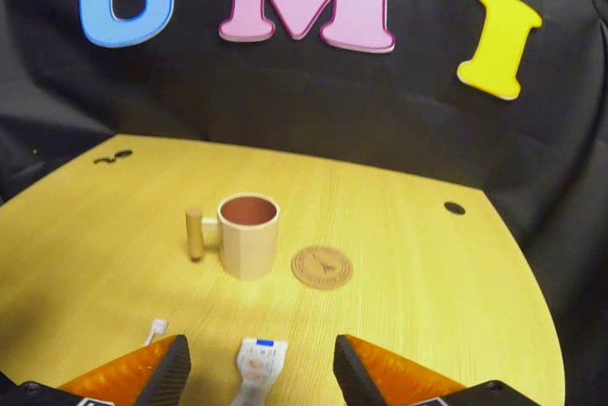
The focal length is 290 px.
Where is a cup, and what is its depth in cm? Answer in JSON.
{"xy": [249, 256], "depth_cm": 36.5}
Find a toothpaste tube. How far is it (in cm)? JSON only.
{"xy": [262, 352], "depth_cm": 27.7}
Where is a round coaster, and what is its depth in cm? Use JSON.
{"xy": [322, 265], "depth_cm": 41.2}
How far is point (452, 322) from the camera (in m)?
0.313
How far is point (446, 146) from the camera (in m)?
0.608
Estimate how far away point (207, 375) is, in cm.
26.1
